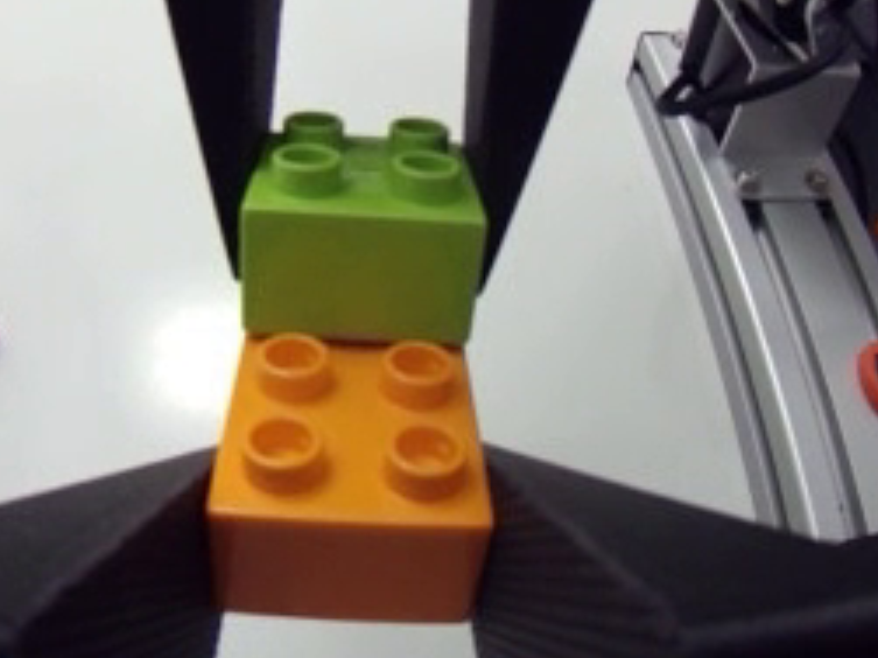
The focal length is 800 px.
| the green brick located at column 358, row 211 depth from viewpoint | 10 cm |
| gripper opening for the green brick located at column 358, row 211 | 3 cm |
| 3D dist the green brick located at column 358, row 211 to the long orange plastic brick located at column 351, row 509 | 4 cm |
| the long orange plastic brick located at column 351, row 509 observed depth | 8 cm |
